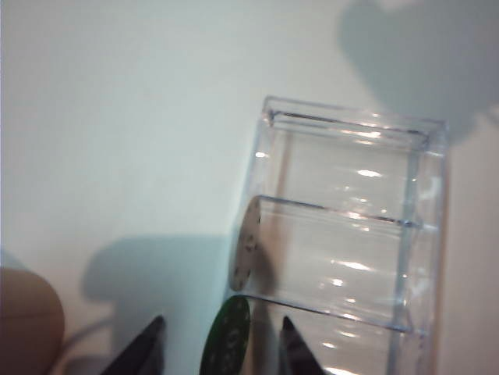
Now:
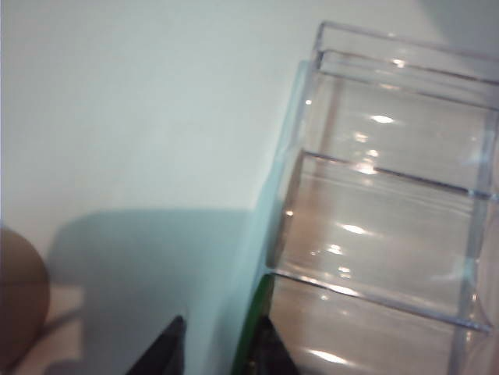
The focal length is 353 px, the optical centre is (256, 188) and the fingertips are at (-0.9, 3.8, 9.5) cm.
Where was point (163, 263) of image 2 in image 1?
[154, 287]
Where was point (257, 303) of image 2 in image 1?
[222, 318]
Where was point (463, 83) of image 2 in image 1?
[389, 134]
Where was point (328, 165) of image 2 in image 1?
[283, 203]
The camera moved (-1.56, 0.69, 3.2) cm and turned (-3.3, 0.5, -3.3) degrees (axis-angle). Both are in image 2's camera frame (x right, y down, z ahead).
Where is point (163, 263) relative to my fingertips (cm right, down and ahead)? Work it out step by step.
In image 1: (154, 287)
Lens distortion: small
Without the rotation = (154, 287) rotated by (3.3, -0.5, 3.3) degrees = (147, 260)
Disparity in x = 147 − 163 = -16 px
Pixels from centre = 147 − 256 = -109 px
Depth = (focal length × move right − pixels from centre × move ahead) / disparity = (353 × (-1.56) − (-109) × 3.2) / (-16) = (-550.68 − (-348.8)) / (-16) = -201.88 / (-16) = 12.6 cm
Right of the camera = (x − centre x) × depth / focal length = (163 − 256) × 12.6 / 353 = -3.3 cm
Down from the camera = (y − centre y) × depth / focal length = (263 − 188) × 12.6 / 353 = 2.7 cm
From the fingertips = (right, down, depth) − fingertips = (-3.3, 2.7, 12.6) − (-0.9, 3.8, 9.5) = (-2.4, -1.1, 3.1) cm
Between the fingers? no
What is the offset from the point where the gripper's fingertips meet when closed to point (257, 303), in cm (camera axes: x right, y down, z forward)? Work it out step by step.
In image 1: (222, 318)
Lens distortion: small
Without the rotation = (222, 318) rotated by (3.3, -0.5, 3.3) degrees = (213, 293)
Disparity in x = 213 − 257 = -44 px
Pixels from centre = 213 − 256 = -43 px
Depth = (focal length × move right − pixels from centre × move ahead) / disparity = (353 × (-1.56) − (-43) × 3.2) / (-44) = (-550.68 − (-137.6)) / (-44) = -413.08 / (-44) = 9.4 cm
Right of the camera = (x − centre x) × depth / focal length = (257 − 256) × 9.4 / 353 = 0.0 cm
Down from the camera = (y − centre y) × depth / focal length = (303 − 188) × 9.4 / 353 = 3.1 cm
From the fingertips = (right, down, depth) − fingertips = (0.0, 3.1, 9.4) − (-0.9, 3.8, 9.5) = (0.9, -0.7, -0.1) cm
Between the fingers? yes
